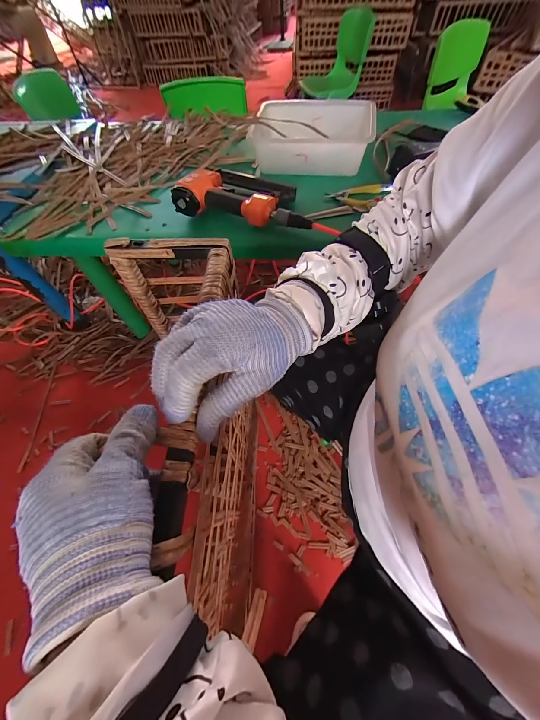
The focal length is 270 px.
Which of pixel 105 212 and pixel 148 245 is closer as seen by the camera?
pixel 148 245

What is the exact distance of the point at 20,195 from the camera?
26.66 inches

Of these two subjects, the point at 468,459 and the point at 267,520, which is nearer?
the point at 468,459

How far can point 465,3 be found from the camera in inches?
61.11

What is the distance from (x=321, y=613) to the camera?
1.179 feet

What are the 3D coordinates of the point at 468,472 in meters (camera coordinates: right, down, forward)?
(0.113, 0.064, 0.154)

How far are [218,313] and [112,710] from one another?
0.551 ft

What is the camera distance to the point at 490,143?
172mm

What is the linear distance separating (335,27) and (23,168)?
211.1 centimetres

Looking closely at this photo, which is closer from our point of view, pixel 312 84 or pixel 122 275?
pixel 122 275

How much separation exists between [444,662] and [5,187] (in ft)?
3.848

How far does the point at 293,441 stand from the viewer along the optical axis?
849mm

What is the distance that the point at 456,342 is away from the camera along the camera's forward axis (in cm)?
16.9

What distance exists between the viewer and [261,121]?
64.6 centimetres

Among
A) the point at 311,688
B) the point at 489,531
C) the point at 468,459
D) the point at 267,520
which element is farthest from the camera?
the point at 267,520

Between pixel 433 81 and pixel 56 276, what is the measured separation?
203.4cm

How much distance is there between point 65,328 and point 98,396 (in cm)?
37.8

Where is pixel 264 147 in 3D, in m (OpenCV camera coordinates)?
(-0.012, -0.485, 0.614)

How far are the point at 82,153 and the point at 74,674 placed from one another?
1068 mm

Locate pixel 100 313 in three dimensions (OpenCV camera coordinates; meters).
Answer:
(-0.729, -0.198, 1.160)

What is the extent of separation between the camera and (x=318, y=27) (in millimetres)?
1688

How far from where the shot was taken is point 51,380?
1.028 meters

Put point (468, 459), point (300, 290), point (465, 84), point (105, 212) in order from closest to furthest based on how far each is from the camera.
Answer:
point (468, 459) → point (300, 290) → point (105, 212) → point (465, 84)
